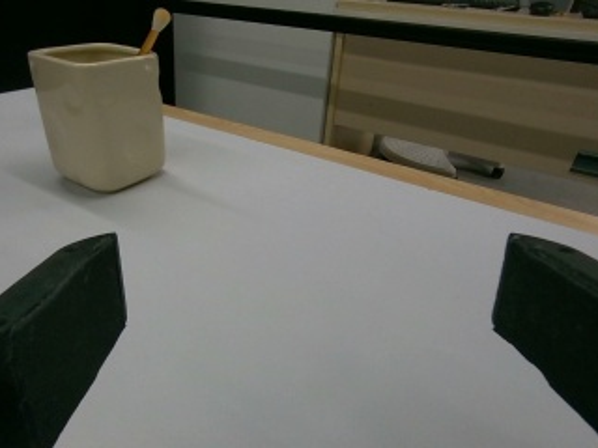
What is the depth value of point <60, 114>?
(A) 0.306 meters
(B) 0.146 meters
(A) 0.306 meters
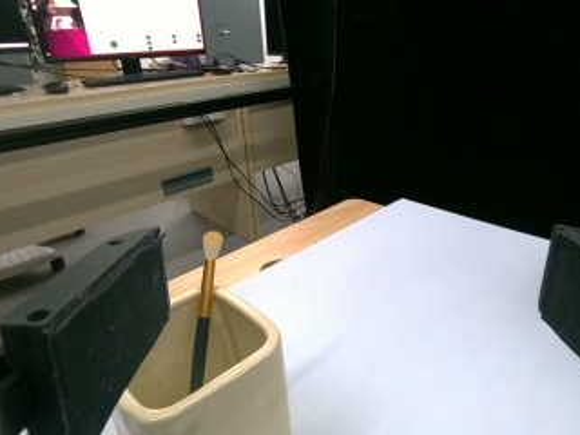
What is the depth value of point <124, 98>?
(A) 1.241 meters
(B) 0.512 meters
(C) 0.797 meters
(A) 1.241 meters
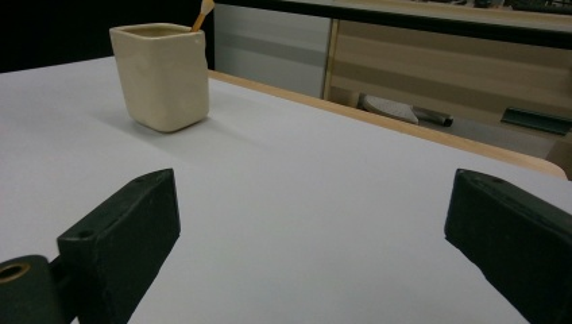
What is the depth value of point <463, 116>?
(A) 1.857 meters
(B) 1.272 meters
(B) 1.272 meters
